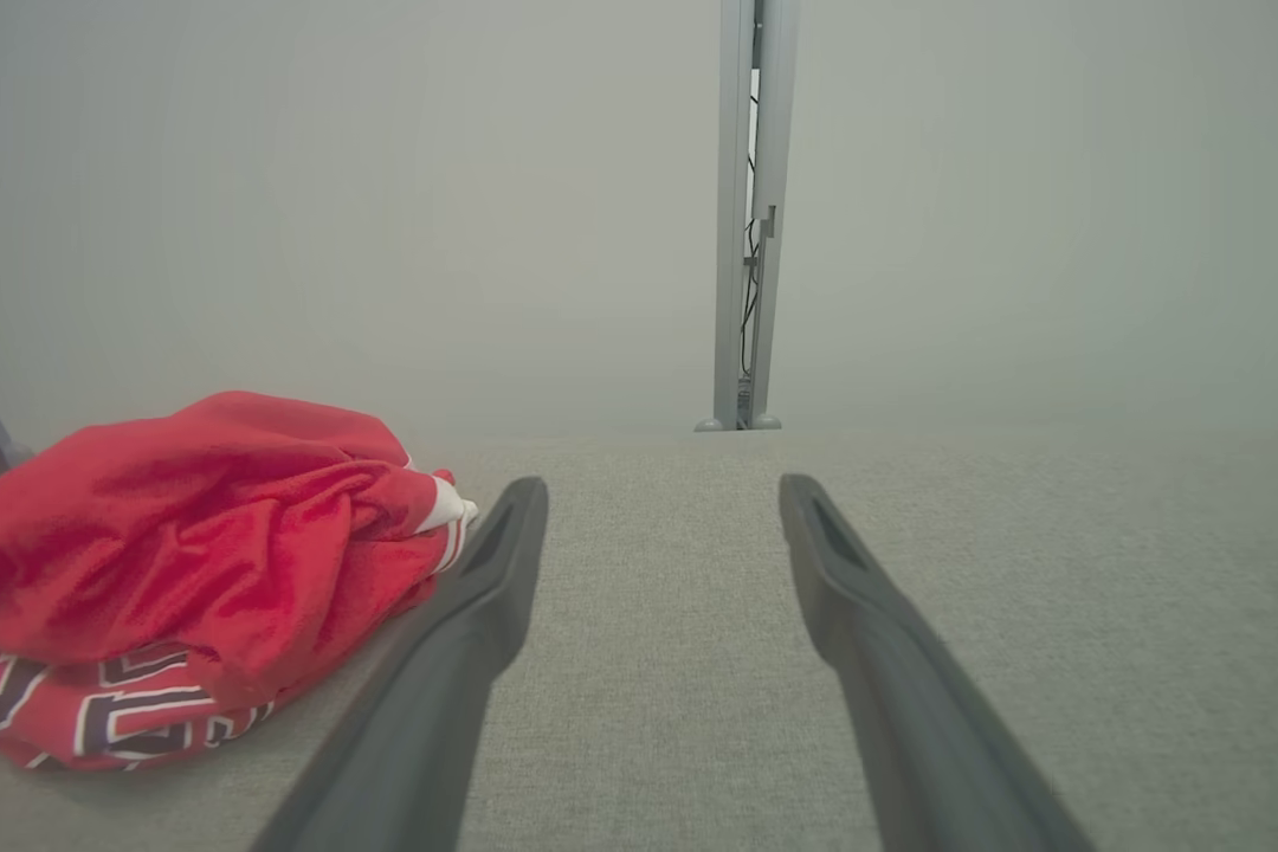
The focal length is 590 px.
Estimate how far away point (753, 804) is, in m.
0.192
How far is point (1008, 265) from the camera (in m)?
0.681
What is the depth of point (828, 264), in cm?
68.5
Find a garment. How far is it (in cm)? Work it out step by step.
Location: (176, 566)
Edges: (145, 421), (226, 738)
Size in pixels = sqrt((226 - 145)^2 + (738 - 421)^2) = 327 px
Physical size: about 12.0 cm
Depth = focal length * physical size / size in pixels = 590 * 12.0 / 327 = 21.7 cm
